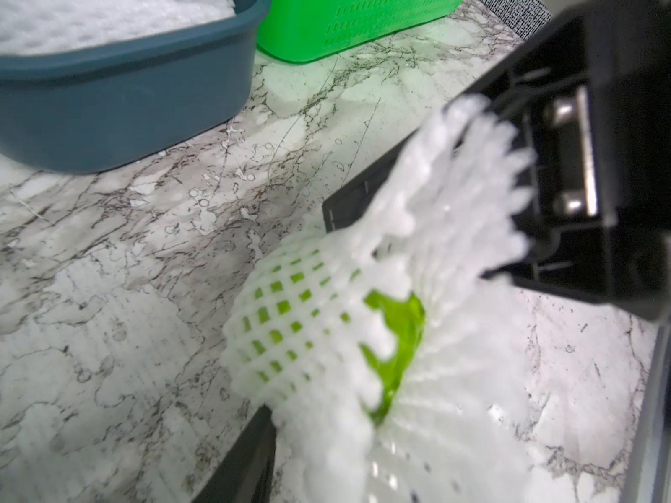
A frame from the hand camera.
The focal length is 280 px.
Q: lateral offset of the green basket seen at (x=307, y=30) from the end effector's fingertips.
1.7 cm left.
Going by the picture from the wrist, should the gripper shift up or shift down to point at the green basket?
Up.
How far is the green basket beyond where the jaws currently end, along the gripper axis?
18.2 cm.
